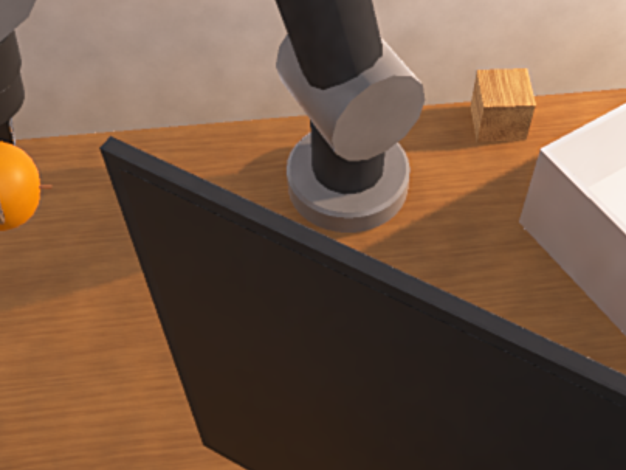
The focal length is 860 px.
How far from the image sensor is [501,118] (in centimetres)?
98.0

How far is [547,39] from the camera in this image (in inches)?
48.13

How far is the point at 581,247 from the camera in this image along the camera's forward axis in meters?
0.856

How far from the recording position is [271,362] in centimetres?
45.6

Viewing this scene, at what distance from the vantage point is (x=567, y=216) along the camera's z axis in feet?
2.802

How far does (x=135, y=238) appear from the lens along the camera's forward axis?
1.412 ft

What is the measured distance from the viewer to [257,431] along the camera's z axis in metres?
0.558

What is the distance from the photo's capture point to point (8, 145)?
714 mm

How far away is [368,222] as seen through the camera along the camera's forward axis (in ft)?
3.033
